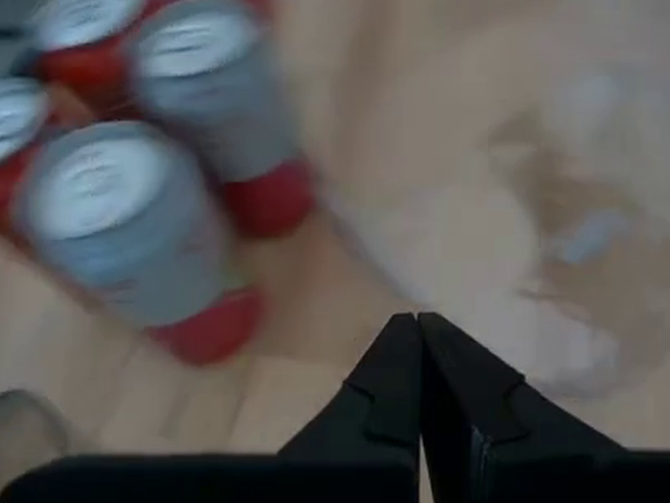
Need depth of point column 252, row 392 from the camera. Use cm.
28.0 centimeters
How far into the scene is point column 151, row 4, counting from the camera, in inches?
11.1 inches
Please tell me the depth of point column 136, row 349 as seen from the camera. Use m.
0.305 meters
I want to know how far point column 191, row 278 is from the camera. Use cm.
22.8 centimeters
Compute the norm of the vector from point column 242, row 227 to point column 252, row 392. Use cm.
9.4 centimeters
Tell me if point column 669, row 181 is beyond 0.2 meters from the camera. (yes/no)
Yes
